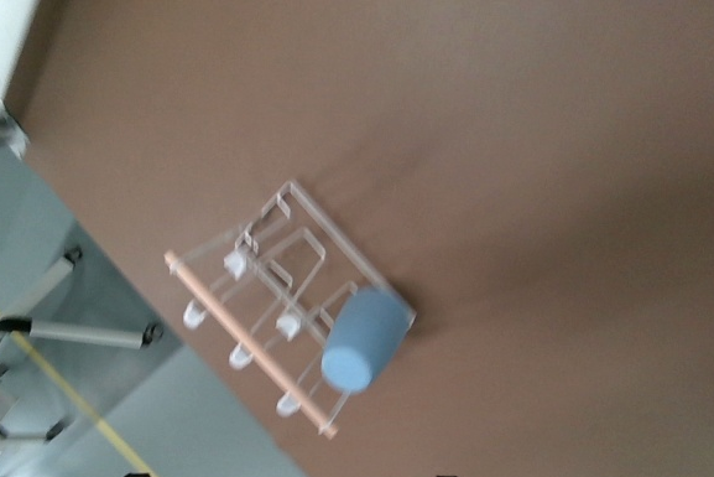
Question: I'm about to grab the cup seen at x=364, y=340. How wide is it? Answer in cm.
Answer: 7.1 centimetres

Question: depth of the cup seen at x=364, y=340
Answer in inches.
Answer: 18.6 inches

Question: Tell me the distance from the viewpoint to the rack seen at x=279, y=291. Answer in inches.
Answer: 24.7 inches

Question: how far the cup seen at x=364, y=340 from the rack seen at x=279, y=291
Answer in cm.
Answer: 19.1 centimetres

